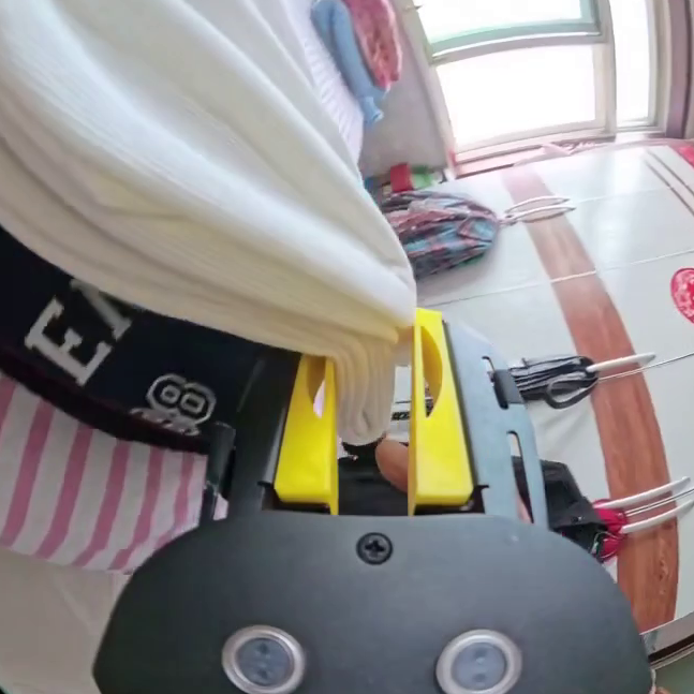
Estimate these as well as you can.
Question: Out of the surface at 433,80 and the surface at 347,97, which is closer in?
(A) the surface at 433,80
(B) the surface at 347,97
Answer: B

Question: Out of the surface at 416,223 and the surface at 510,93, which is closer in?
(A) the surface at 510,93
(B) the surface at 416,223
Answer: B

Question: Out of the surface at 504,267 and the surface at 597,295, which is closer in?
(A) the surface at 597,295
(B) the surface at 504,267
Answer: A

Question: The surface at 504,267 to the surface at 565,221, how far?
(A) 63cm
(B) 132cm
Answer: A

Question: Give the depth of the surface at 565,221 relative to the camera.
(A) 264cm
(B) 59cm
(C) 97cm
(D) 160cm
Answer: D

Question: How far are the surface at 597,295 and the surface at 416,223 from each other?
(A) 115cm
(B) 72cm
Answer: A

